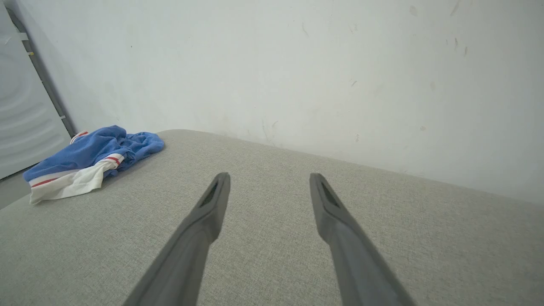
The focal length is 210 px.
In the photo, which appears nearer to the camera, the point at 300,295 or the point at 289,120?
the point at 300,295

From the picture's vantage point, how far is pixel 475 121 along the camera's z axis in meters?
0.37

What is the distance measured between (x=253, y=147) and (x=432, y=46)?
0.38 m

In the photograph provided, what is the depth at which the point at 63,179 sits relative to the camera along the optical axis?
0.33 m

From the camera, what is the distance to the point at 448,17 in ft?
1.07

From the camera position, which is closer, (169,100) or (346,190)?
(346,190)

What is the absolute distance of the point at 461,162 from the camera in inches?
16.28

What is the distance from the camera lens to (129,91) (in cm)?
83.6

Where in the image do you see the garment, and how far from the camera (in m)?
[85, 159], 0.359 m

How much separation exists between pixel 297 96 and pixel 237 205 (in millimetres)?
339

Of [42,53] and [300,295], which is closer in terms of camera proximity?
[300,295]

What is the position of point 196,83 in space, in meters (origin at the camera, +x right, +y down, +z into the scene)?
(-0.227, -0.218, 0.655)

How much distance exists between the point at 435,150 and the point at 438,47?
0.20 m

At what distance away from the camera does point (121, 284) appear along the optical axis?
0.658 feet

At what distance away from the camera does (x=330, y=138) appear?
531 millimetres

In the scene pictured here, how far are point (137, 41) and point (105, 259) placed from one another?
71.9 centimetres

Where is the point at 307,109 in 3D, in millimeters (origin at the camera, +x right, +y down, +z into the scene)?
(96, -108, 523)

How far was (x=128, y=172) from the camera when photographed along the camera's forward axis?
1.225ft
